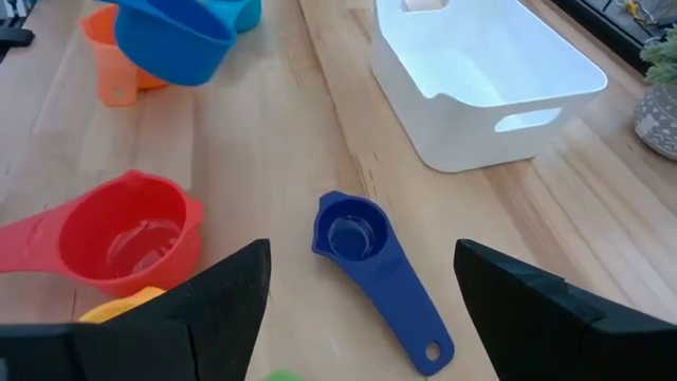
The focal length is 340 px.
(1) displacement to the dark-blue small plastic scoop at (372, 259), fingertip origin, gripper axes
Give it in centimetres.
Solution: 1.3 right; 6.8 down; 10.4 forward
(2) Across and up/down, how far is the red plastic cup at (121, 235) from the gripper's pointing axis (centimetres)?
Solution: 16.4 left; 5.8 down
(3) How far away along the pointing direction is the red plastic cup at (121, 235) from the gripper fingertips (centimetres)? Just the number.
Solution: 12.0
